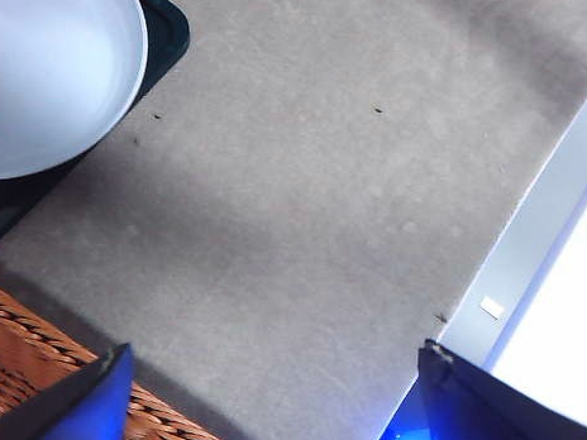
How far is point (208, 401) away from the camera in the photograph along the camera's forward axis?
1.204ft

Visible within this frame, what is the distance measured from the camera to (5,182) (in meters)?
0.386

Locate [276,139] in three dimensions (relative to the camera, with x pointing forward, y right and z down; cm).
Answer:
(42.9, -1.3, -6.0)

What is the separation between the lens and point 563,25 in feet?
1.623

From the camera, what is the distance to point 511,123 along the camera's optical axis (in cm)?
46.0

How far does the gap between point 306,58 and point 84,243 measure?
0.717ft

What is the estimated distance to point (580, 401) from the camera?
15.37 inches

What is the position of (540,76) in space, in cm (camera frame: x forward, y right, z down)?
(47.6, 19.9, -11.5)

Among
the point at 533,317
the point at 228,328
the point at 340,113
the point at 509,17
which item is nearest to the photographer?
the point at 228,328

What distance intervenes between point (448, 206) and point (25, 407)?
1.265ft

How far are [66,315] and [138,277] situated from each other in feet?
0.169

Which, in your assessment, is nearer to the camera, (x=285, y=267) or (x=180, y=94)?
(x=285, y=267)

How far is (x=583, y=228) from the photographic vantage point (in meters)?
0.434

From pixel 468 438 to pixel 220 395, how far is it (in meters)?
0.304

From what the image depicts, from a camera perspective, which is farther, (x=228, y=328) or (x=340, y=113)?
(x=340, y=113)

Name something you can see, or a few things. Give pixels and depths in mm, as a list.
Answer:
- plate (53,53): 421 mm

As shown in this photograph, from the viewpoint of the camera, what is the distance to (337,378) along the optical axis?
38.2 cm

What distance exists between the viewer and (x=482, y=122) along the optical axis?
457mm
